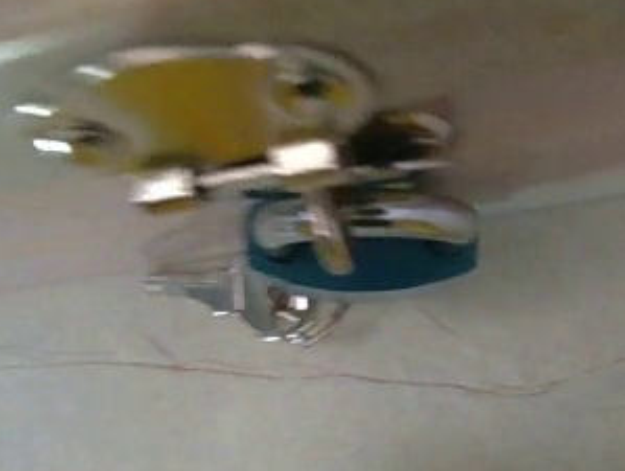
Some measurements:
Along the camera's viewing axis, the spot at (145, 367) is 14.1 cm out.
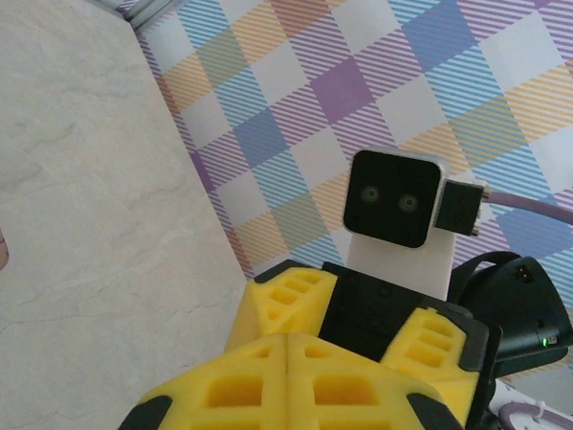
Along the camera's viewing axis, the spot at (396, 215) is 17.3 cm out.
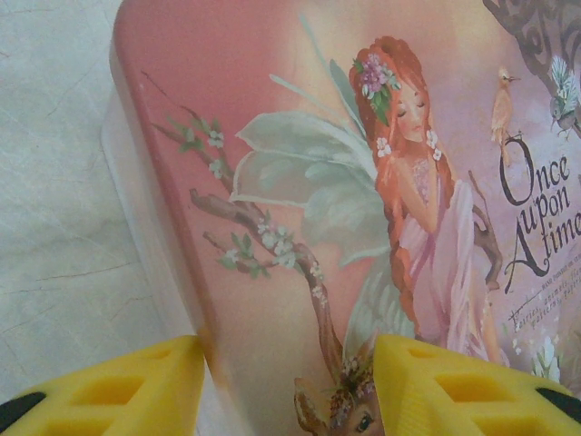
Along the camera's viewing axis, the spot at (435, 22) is 11.7 cm out.
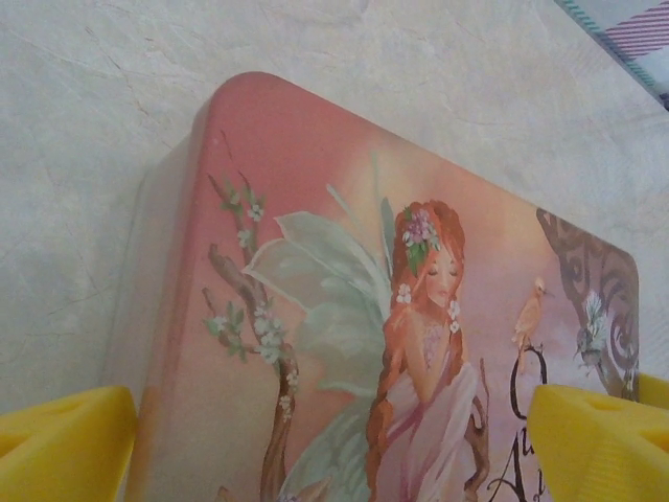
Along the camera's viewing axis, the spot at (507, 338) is 14.6 cm out.
